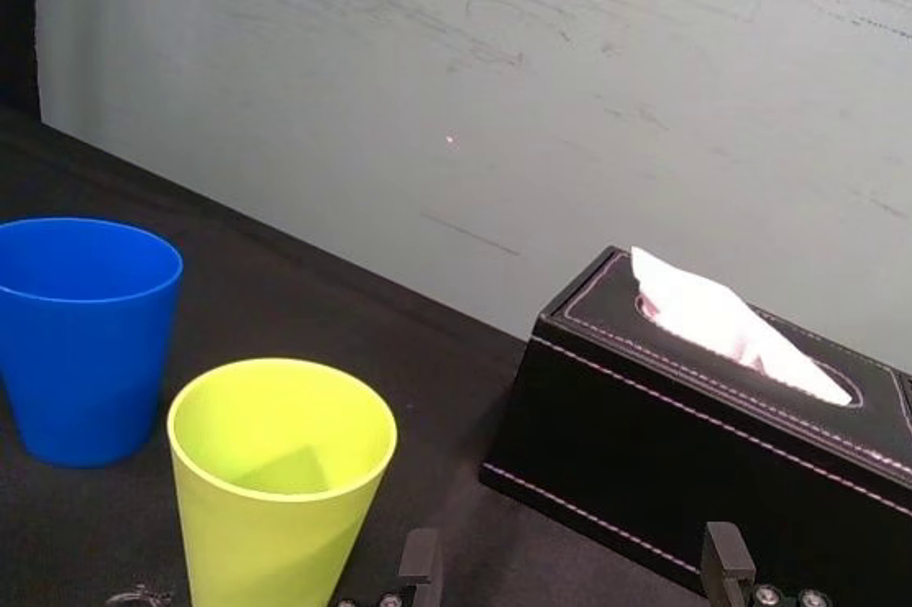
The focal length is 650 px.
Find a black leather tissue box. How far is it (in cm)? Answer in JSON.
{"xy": [898, 501], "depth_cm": 24.5}
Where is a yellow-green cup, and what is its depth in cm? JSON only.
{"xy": [282, 443], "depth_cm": 22.1}
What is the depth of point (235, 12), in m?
0.711
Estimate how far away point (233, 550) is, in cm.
17.6
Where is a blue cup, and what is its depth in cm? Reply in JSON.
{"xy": [89, 330], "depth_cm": 21.3}
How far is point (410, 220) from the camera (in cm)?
73.5
